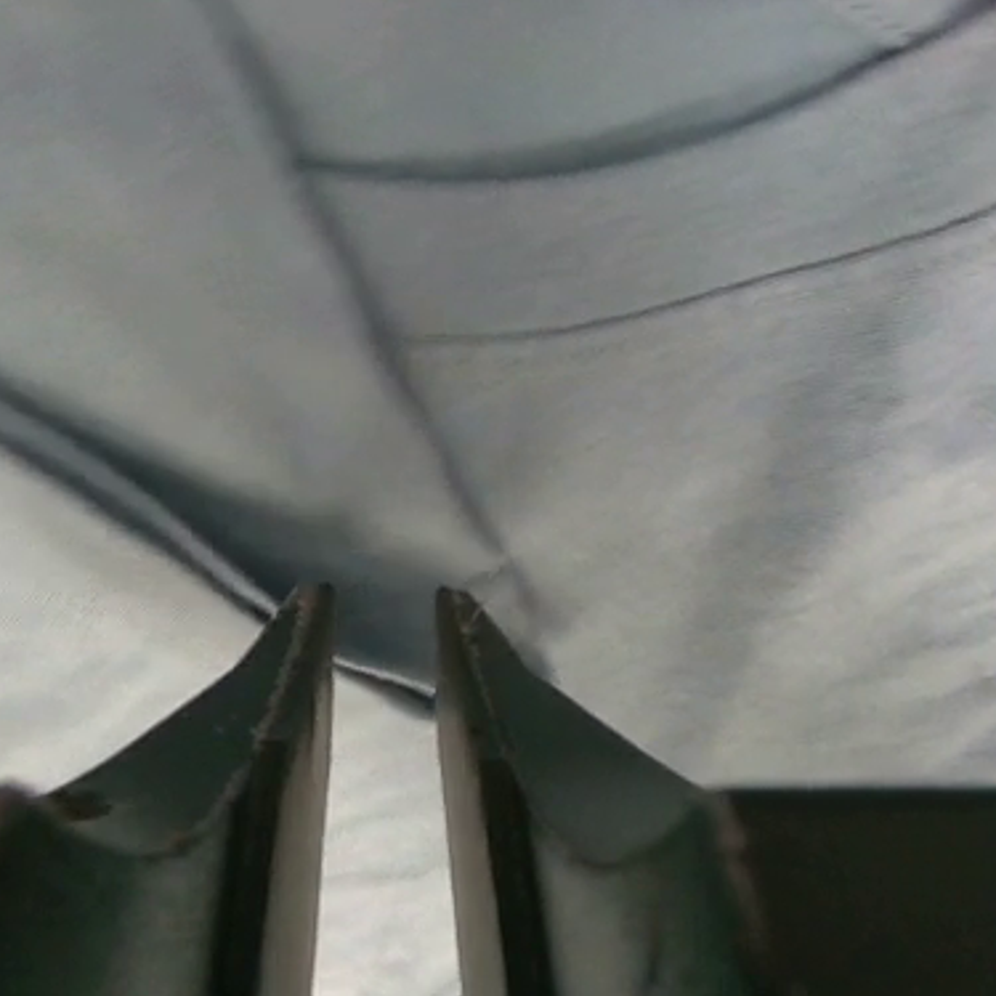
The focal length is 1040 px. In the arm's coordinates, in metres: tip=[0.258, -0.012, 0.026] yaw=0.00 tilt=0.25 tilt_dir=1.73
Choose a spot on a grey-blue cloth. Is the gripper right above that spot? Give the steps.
Grey-blue cloth: pixel (83, 237)
Going straight down, the gripper lands at: (385, 546)
Gap right in the picture ≈ -0.037 m
Gap up in the picture ≈ 0.051 m
Picture right, in the arm's axes = (cos(yaw), sin(yaw)) = (cos(0.00), sin(0.00)) = (1.000, 0.000)
Picture up, in the arm's axes = (-sin(yaw), cos(yaw)) = (0.000, 1.000)
Move = gap right · picture right + gap up · picture up = -0.037 · (1.000, 0.000) + 0.051 · (0.000, 1.000) = (-0.037, 0.051) m
Goal = tip + move = (0.258, -0.012) + (-0.037, 0.051) = (0.221, 0.039) m
Length of the move = √((-0.037)² + 0.051²) = 0.063 m
Lined up (within 0.02 m)? 0.063 ≥ 0.02, so no
